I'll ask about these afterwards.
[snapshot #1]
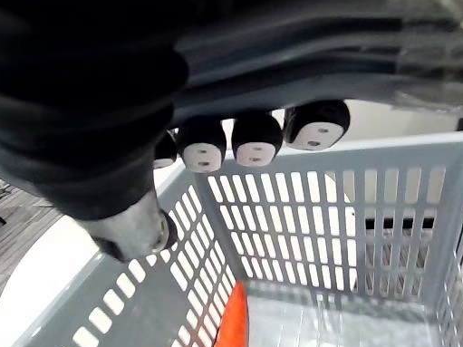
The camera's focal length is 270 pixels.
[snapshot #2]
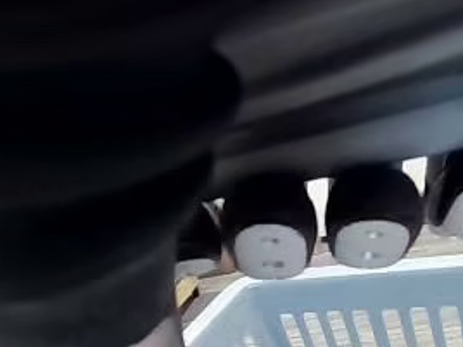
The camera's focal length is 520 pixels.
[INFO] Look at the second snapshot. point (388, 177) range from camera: 9 cm
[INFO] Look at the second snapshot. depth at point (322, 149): 9 cm
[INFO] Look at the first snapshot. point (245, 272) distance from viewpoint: 34 cm
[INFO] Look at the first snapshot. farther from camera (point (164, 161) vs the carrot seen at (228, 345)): The carrot seen at (228, 345)
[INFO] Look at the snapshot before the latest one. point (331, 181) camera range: 25 cm
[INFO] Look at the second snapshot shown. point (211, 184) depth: 9 cm
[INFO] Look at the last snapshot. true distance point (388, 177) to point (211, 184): 3 cm
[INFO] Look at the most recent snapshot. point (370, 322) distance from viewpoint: 26 cm
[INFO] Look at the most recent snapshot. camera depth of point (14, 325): 6 cm
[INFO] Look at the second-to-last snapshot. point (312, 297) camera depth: 32 cm
